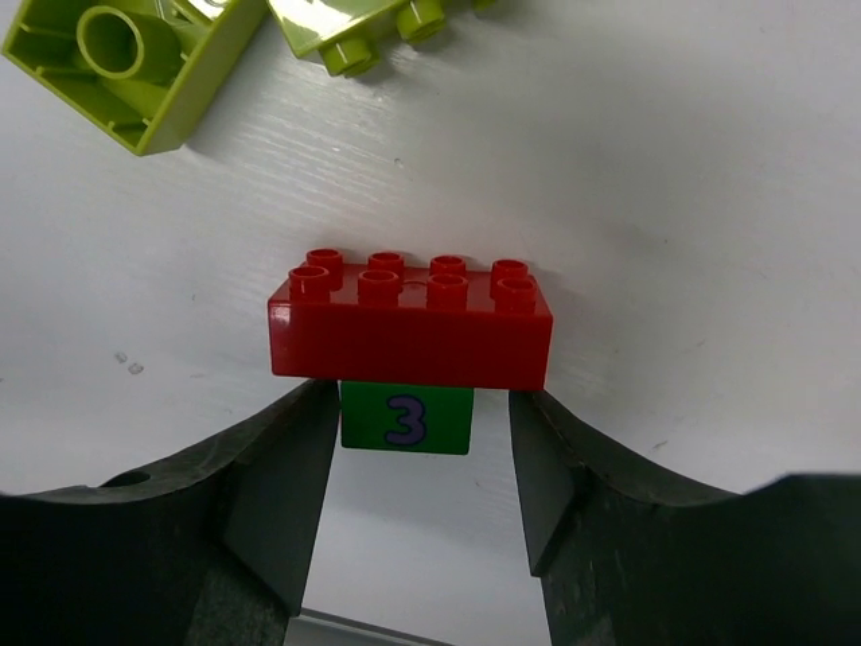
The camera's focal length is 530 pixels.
- closer to camera (the green lego near (x=384, y=416) vs the yellow-green lego near (x=339, y=30)): the yellow-green lego
- the green lego near (x=384, y=416) max extent: 3.1 centimeters
